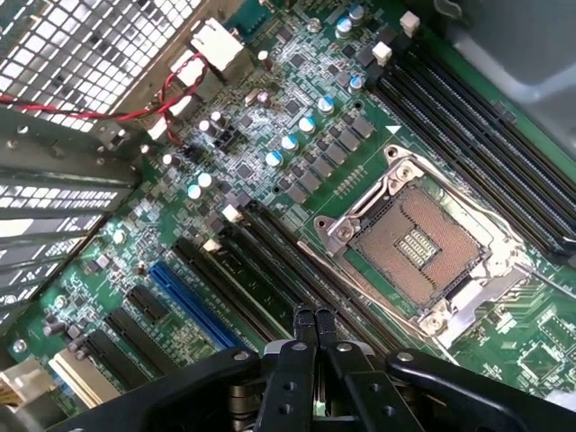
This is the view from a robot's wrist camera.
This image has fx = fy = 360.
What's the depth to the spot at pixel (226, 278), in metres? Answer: 0.211 m
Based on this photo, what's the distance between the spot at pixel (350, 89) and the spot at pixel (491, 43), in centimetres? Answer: 7.2 cm
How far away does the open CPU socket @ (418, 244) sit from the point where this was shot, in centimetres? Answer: 19.8 cm
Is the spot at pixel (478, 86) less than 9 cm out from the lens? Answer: No
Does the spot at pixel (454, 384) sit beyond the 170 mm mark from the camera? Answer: No
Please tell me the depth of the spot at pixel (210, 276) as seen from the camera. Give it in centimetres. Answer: 20.2 cm
